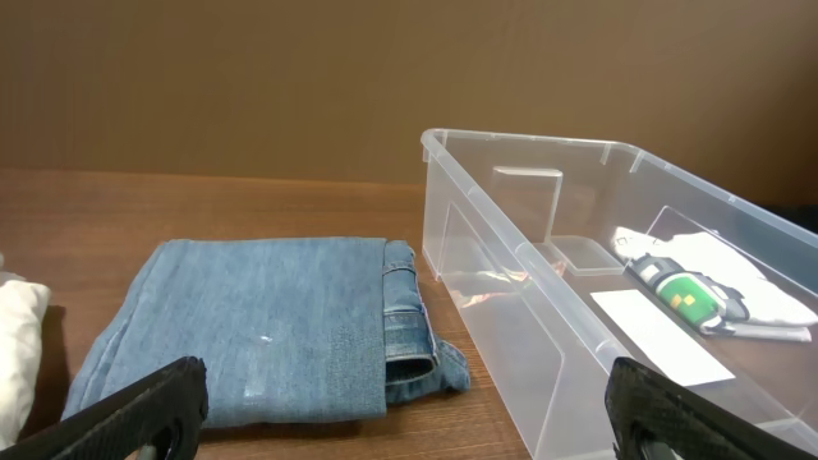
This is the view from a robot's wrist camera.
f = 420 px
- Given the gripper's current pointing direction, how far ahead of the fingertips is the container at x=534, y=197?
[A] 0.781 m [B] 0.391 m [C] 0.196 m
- [B] 0.391 m
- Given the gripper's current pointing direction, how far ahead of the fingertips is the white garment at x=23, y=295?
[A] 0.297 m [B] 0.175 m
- [B] 0.175 m
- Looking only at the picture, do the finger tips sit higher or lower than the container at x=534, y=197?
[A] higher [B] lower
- [B] lower
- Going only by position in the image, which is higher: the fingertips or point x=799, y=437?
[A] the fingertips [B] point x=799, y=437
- [A] the fingertips
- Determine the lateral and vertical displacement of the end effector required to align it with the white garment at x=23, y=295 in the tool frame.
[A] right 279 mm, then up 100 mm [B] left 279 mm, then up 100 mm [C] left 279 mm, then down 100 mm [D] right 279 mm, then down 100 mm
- [C] left 279 mm, then down 100 mm
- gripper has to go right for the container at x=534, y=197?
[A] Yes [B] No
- [A] Yes
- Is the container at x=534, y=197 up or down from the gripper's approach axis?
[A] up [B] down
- [B] down
